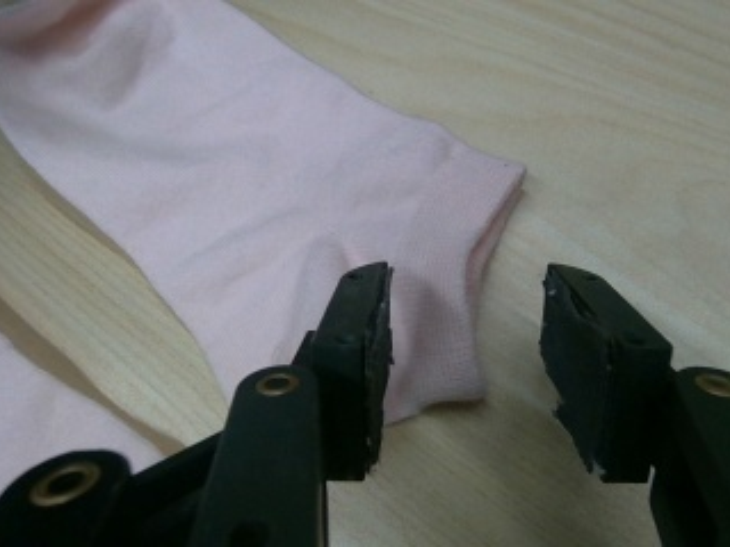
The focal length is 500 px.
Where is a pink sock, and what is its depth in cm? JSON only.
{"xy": [258, 181], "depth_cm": 14.3}
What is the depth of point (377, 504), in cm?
11.0
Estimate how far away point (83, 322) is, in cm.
13.5
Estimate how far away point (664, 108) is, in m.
0.136
